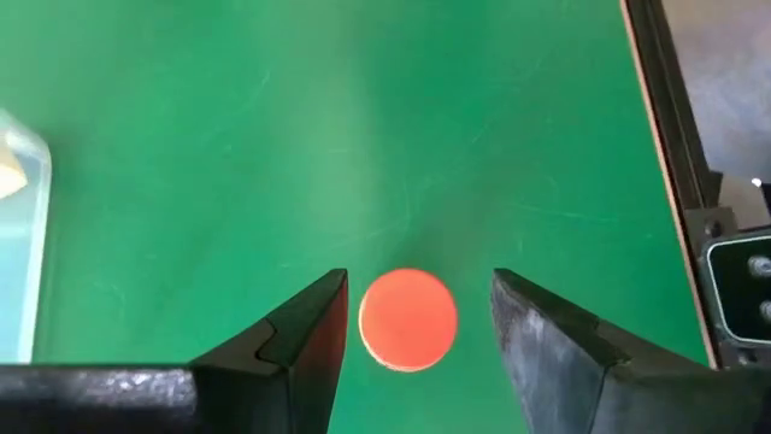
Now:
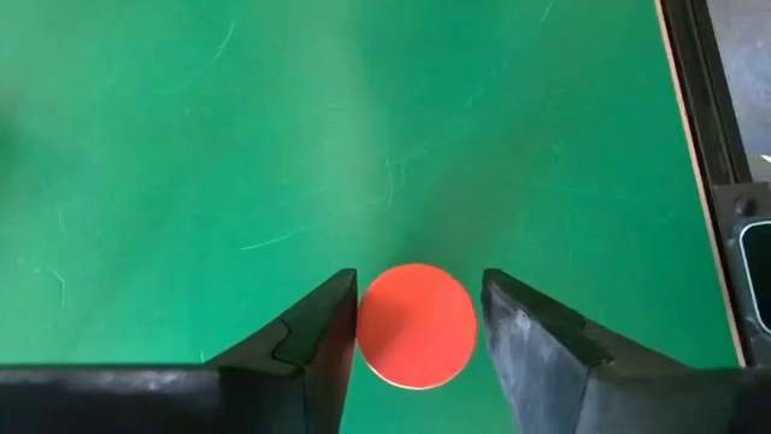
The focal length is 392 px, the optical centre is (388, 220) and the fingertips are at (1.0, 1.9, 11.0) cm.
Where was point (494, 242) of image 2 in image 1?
[491, 258]
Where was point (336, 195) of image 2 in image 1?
[357, 220]
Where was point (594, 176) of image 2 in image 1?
[582, 202]
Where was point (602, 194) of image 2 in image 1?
[590, 218]
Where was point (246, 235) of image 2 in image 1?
[281, 255]
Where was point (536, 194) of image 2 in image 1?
[529, 217]
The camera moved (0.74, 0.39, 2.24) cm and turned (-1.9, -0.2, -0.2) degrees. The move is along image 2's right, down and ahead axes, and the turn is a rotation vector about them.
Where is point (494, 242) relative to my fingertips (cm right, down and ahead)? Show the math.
Match in image 1: (491, 258)
Lens distortion: small
With the camera's turn undone = (491, 258) rotated by (1.9, 0.2, 0.2) degrees = (492, 245)
Disparity in y = 245 − 242 = 3 px, too small to triangulate
Estimated depth ≈ 14.7 cm
Right of the camera = (x − centre x) × depth ÷ focal length = (494 − 388) × 14.7 ÷ 392 = 4.0 cm
Down from the camera = (y − centre y) × depth ÷ focal length = (242 − 220) × 14.7 ÷ 392 = 0.8 cm
Offset = (right, down, depth) − fingertips = (4.0, 0.8, 14.7) − (1.0, 1.9, 11.0) = (3.0, -1.1, 3.7) cm
Is that point where the fingertips would close? no
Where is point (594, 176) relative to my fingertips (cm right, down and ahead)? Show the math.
Match in image 1: (582, 202)
Lens distortion: small
With the camera's turn undone = (582, 202) rotated by (1.9, 0.2, 0.2) degrees = (584, 190)
Disparity in y = 190 − 176 = 14 px
Pixels from centre = 190 − 220 = -30 px
Depth = (focal length × move down − pixels from centre × move ahead) ÷ disparity = (392 × 0.39 − (-30) × 2.24) ÷ 14 = (152.88 − (-67.2)) ÷ 14 = 220.08 ÷ 14 = 15.7 cm
Right of the camera = (x − centre x) × depth ÷ focal length = (594 − 388) × 15.7 ÷ 392 = 8.3 cm
Down from the camera = (y − centre y) × depth ÷ focal length = (176 − 220) × 15.7 ÷ 392 = -1.8 cm
Offset = (right, down, depth) − fingertips = (8.3, -1.8, 15.7) − (1.0, 1.9, 11.0) = (7.3, -3.7, 4.7) cm
Is that point where the fingertips would close? no
